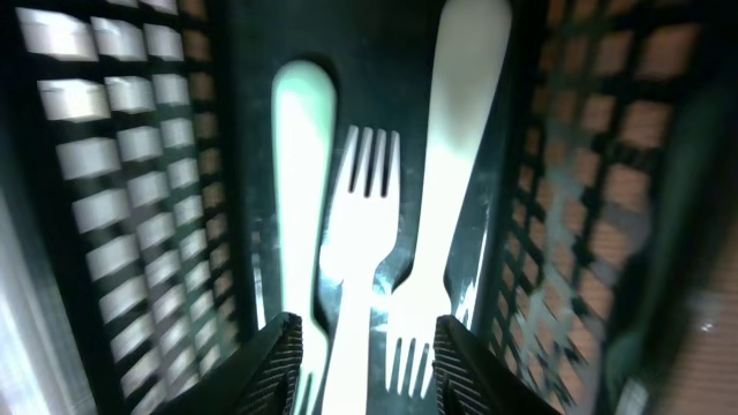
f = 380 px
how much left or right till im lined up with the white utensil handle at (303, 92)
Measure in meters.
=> 0.022 m to the left.
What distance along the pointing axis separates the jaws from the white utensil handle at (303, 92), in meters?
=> 0.063 m.
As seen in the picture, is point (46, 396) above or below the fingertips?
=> Below.
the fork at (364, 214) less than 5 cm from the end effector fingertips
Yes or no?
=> No.
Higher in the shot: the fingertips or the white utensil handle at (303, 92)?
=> The white utensil handle at (303, 92).
